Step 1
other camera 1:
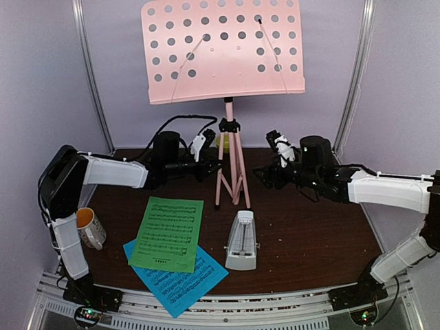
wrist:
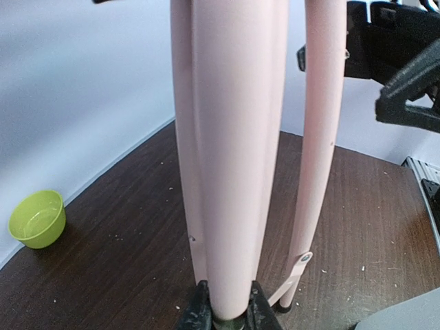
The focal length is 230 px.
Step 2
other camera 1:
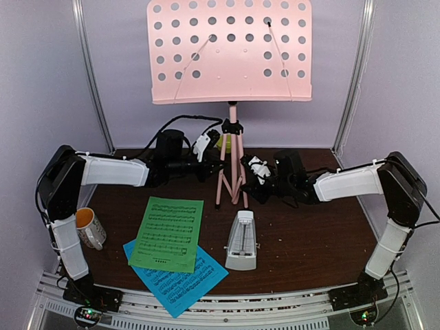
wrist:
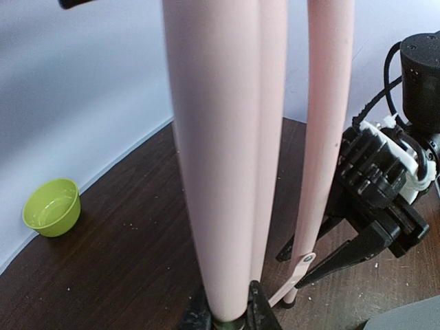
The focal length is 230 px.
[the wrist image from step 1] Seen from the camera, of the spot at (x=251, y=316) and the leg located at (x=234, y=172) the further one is the spot at (x=251, y=316).
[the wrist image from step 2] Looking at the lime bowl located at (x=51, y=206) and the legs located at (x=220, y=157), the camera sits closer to the legs.
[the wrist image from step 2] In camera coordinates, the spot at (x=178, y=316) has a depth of 24 cm.
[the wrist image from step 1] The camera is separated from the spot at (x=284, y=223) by 36 cm.
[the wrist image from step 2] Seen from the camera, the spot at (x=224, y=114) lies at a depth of 4 cm.
